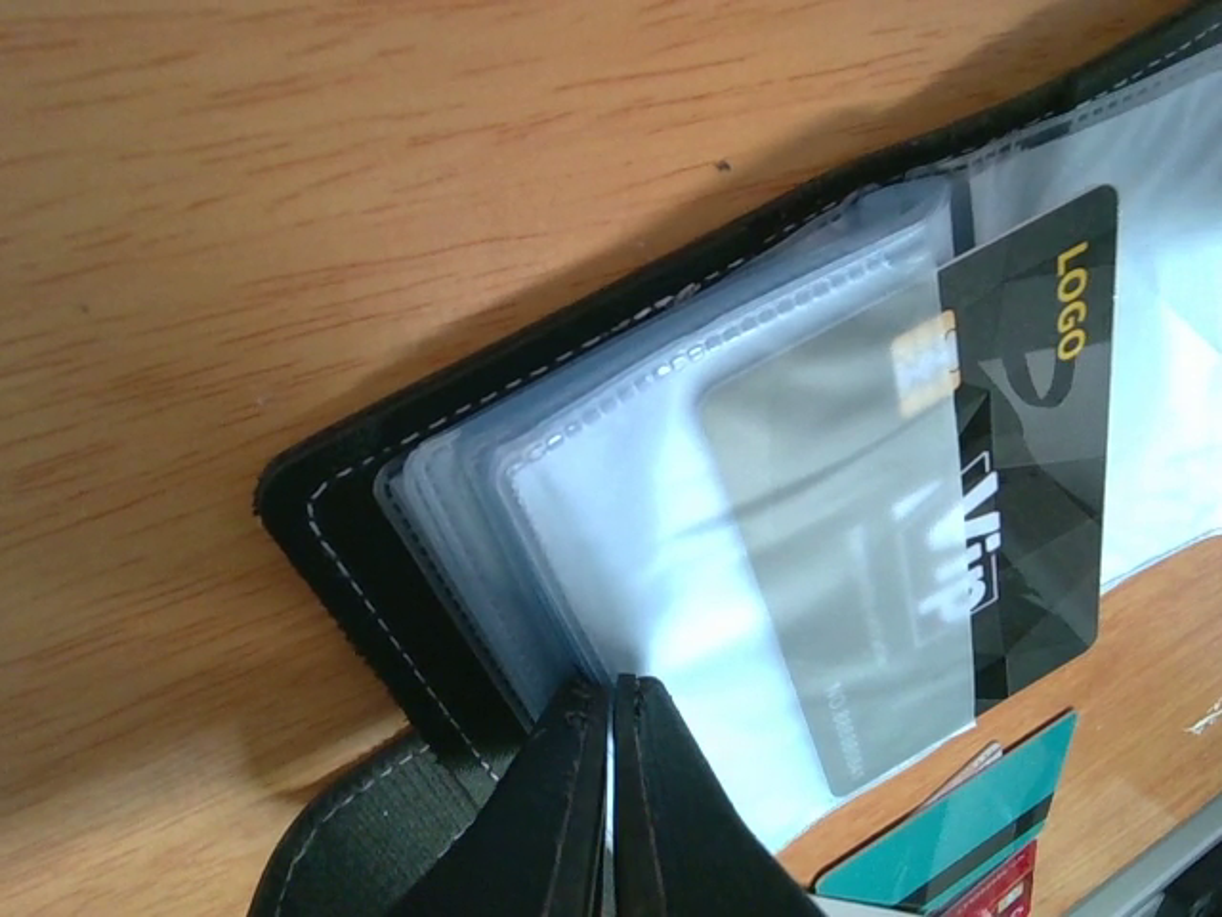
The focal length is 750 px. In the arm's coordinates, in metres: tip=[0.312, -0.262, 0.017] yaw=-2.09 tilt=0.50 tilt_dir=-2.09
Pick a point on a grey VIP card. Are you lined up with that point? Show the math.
Grey VIP card: pixel (829, 434)
Going straight down, the gripper lands at: (579, 674)
Gap right in the picture ≈ 0.025 m
Gap up in the picture ≈ 0.037 m
Picture right, in the arm's axes = (cos(yaw), sin(yaw)) = (cos(-2.09), sin(-2.09)) = (-0.496, -0.868)
Picture up, in the arm's axes = (-sin(yaw), cos(yaw)) = (0.868, -0.496)
Move = gap right * picture right + gap up * picture up = 0.025 * (-0.496, -0.868) + 0.037 * (0.868, -0.496) = (0.020, -0.040) m
New position = tip + move = (0.312, -0.262) + (0.020, -0.040) = (0.332, -0.302) m
Distance to move = sqrt(0.020^2 + (-0.040)^2) = 0.045 m
Lined up (within 0.02 m)? 0.045 >= 0.02, so no
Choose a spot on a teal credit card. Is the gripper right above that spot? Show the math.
Teal credit card: pixel (930, 858)
Going straight down, the gripper lands at: (579, 674)
Gap right in the picture ≈ 0.097 m
Gap up in the picture ≈ -0.102 m
Picture right, in the arm's axes = (cos(yaw), sin(yaw)) = (cos(-2.09), sin(-2.09)) = (-0.496, -0.868)
Picture up, in the arm's axes = (-sin(yaw), cos(yaw)) = (0.868, -0.496)
Move = gap right * picture right + gap up * picture up = 0.097 * (-0.496, -0.868) + (-0.102) * (0.868, -0.496) = (-0.137, -0.034) m
New position = tip + move = (0.312, -0.262) + (-0.137, -0.034) = (0.175, -0.296) m
Distance to move = sqrt((-0.137)^2 + (-0.034)^2) = 0.141 m
Lined up (within 0.02 m)? 0.141 >= 0.02, so no
